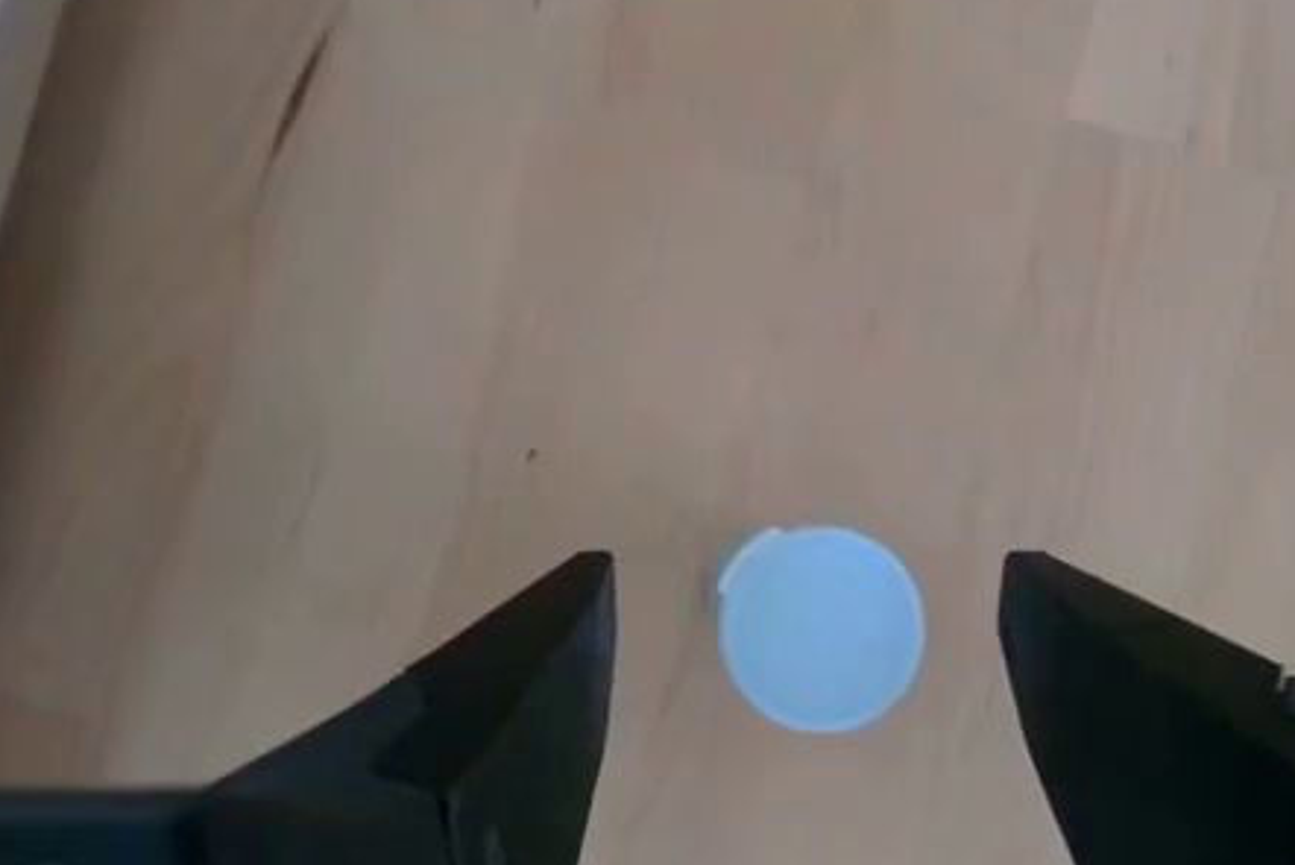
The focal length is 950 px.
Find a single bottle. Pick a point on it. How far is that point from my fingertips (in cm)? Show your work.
Where the fingertips would meet: pixel (804, 616), depth ~ 10.9 cm
Single bottle: pixel (821, 628), depth ~ 11.8 cm
Forward = object depth - fingertip depth = 11.8 - 10.9 = 0.9 cm
Right of the fingertips ~ 0.3 cm
Down from the fingertips ~ 0.3 cm
Straight-line distance = sqrt(forward**2 + right**2 + down**2) = sqrt(0.9**2 + 0.3**2 + 0.3**2) = 1.0 cm
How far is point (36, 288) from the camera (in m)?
0.173
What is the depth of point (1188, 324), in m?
0.189
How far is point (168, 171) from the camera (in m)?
0.177
